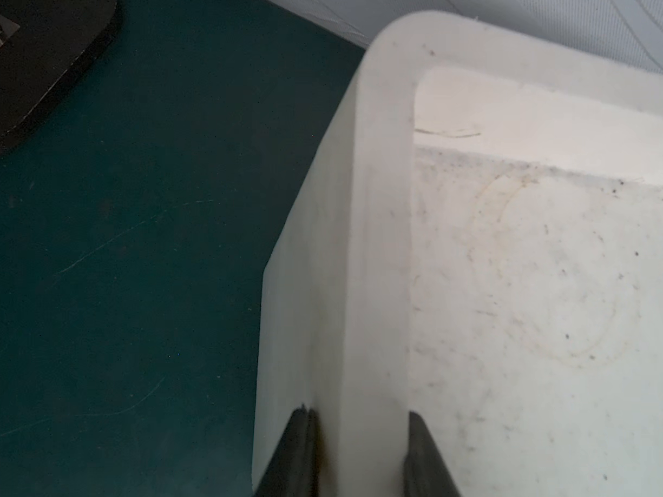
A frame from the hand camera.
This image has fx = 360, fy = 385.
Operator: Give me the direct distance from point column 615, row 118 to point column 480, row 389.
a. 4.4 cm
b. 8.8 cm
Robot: b
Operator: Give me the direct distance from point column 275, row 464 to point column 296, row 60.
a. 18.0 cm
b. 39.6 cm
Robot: b
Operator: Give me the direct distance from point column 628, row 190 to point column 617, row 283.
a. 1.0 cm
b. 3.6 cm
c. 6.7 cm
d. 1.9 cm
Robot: b
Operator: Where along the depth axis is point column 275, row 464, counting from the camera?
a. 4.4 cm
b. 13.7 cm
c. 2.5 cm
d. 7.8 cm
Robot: d
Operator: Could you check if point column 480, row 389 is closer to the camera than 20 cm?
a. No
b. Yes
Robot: b
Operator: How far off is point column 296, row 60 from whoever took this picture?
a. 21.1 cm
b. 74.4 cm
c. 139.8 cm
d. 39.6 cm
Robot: d
